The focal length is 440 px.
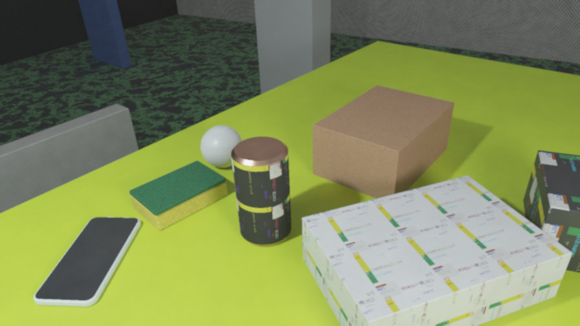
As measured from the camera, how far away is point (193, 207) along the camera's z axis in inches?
23.40

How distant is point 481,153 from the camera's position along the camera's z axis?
2.337ft

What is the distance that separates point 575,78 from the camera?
3.219 ft

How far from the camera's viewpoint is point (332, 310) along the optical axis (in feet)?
1.476

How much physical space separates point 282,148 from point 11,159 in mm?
1416

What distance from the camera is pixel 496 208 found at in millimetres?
487

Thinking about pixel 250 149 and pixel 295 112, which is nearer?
pixel 250 149

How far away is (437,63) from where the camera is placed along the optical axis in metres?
1.098

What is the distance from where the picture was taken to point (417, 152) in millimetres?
614

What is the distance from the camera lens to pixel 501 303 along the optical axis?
424 millimetres

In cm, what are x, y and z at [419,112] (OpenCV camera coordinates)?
(19.5, -7.6, 65.6)

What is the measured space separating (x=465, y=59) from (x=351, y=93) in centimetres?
37.7

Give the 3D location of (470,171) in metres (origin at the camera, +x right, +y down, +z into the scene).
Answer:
(0.275, 0.013, 0.667)

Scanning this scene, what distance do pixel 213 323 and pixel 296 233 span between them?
6.35 inches

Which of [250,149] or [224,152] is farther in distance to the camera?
[224,152]

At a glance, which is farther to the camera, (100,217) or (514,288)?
(100,217)

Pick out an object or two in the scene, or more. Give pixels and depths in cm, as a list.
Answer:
- phone (88, 262): 51.1 cm
- can (262, 189): 49.1 cm
- box (381, 140): 58.3 cm
- sponge (178, 194): 58.7 cm

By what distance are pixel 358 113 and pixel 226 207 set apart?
0.790 feet
